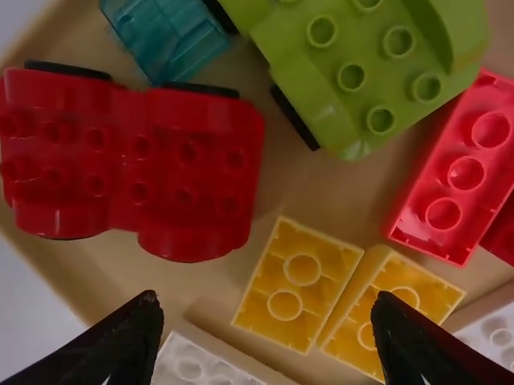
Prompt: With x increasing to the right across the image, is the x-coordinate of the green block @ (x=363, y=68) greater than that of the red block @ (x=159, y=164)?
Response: yes

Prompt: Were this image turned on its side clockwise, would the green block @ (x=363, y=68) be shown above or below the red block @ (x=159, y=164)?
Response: below

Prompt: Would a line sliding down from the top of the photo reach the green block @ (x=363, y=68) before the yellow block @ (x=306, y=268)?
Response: yes

